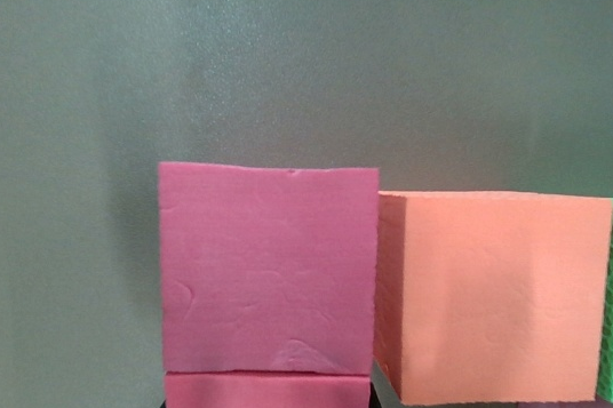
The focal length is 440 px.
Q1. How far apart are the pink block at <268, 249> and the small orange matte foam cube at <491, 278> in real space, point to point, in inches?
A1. 2.3 inches

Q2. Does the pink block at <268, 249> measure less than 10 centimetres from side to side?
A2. yep

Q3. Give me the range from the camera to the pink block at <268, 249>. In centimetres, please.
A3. 11.5 centimetres

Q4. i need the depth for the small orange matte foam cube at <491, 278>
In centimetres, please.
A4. 11.6 centimetres

